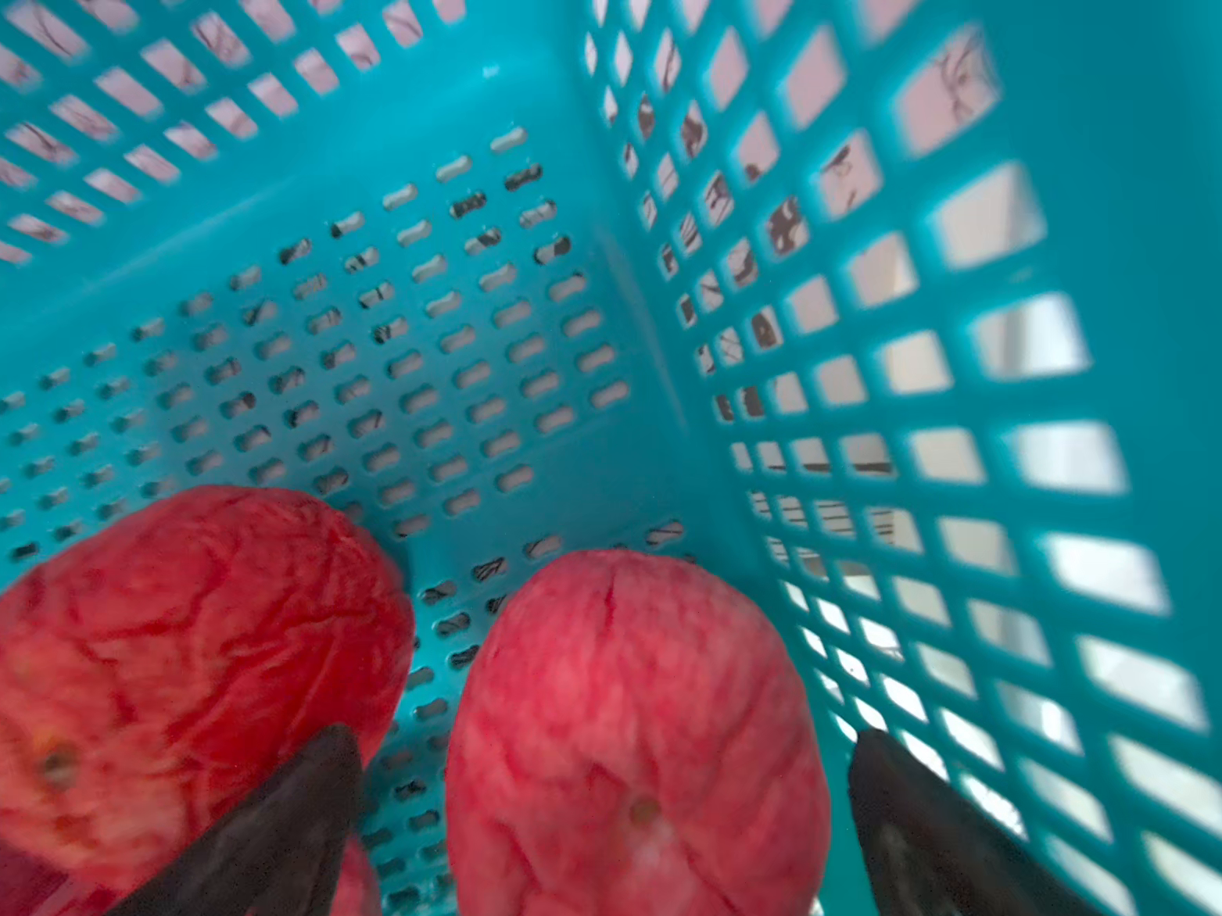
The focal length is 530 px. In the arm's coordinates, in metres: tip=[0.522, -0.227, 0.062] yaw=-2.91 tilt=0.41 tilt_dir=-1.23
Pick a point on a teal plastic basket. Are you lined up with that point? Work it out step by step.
Teal plastic basket: at (994, 388)
Spot straight below the gripper: (608, 757)
Gap right in the picture ≈ 0.040 m
Gap up in the picture ≈ 0.059 m
Picture right, in the arm's axes = (cos(yaw), sin(yaw)) = (cos(-2.91), sin(-2.91)) = (-0.973, -0.230)
Picture up, in the arm's axes = (-sin(yaw), cos(yaw)) = (0.230, -0.973)
Move = gap right × picture right + gap up × picture up = 0.040 × (-0.973, -0.230) + 0.059 × (0.230, -0.973) = (-0.025, -0.067) m
Goal = tip + move = (0.522, -0.227) + (-0.025, -0.067) = (0.497, -0.294) m
Distance to move = √((-0.025)² + (-0.067)²) = 0.072 m
Lined up (within 0.02 m)? 0.072 ≥ 0.02, so no
